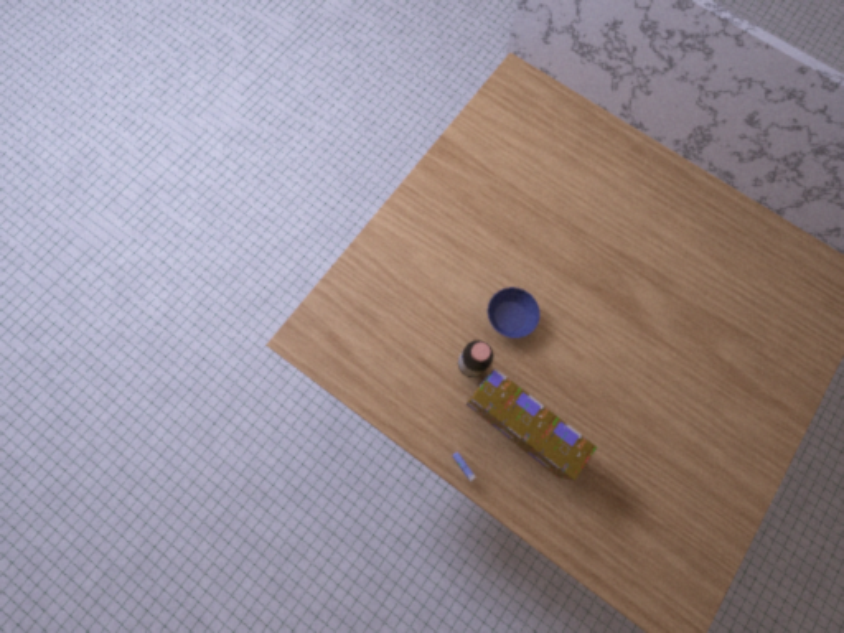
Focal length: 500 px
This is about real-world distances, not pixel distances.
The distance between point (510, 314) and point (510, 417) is 23 cm.
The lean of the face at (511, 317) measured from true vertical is 90 degrees.
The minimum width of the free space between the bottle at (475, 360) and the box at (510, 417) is 1 cm.
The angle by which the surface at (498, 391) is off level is 0 degrees.
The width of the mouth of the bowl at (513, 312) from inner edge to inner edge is 10 cm.
